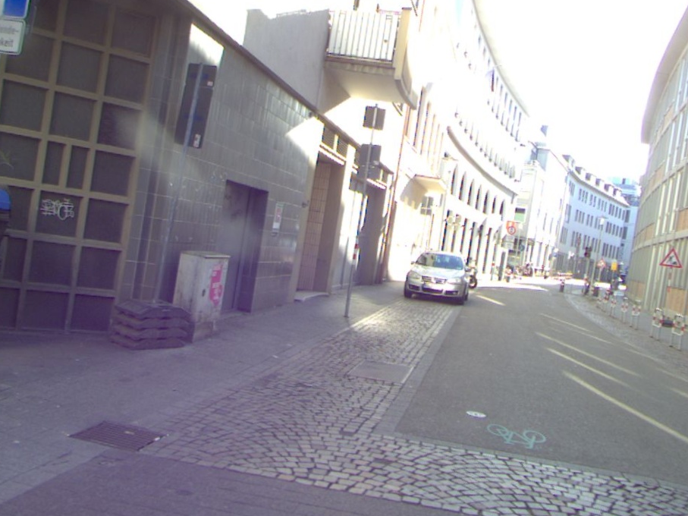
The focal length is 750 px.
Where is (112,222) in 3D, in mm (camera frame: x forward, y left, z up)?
(8198, 2557, 374)

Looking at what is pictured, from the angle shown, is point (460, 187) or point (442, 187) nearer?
point (442, 187)

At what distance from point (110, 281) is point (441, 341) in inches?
255

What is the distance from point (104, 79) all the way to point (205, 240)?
251 centimetres

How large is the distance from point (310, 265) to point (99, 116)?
9.94 m

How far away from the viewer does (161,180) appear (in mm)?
8361

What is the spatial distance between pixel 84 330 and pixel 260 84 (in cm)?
443

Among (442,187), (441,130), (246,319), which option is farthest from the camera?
(441,130)

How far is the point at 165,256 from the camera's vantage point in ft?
26.6

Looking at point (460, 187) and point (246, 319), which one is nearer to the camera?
point (246, 319)

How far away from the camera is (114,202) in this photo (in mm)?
8130

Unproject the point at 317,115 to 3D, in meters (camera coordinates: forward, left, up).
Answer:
(14.11, 0.52, 2.59)

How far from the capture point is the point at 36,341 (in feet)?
24.7

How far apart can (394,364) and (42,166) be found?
4905mm

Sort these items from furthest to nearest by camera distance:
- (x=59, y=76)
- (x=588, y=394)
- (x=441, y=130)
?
1. (x=441, y=130)
2. (x=588, y=394)
3. (x=59, y=76)

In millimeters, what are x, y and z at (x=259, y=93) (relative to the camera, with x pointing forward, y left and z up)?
(10786, 1236, 2289)

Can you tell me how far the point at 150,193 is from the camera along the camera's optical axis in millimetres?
8357

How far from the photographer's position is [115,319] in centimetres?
825

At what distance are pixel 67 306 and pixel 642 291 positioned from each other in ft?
131

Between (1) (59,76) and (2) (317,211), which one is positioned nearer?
(1) (59,76)

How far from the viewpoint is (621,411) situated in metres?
8.59

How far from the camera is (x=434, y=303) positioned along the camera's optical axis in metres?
21.4

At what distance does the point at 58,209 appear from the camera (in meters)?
7.86
